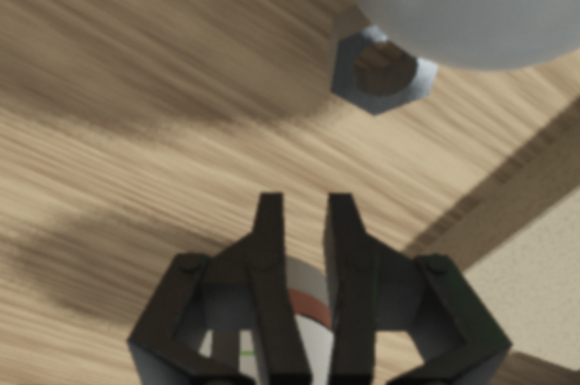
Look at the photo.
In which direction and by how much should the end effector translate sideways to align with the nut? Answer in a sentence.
In the left-right direction, the nut is displaced from the claw by 1.9 centimetres right.
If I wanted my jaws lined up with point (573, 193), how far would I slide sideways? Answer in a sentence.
The lateral shift required before the jaws line up with point (573, 193) is 7.8 centimetres right.
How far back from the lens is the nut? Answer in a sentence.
The z-distance from the camera to the nut is 14.1 centimetres.
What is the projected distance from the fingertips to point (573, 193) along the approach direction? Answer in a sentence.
The remaining forward travel before the fingers are even with point (573, 193) is 1.8 centimetres.
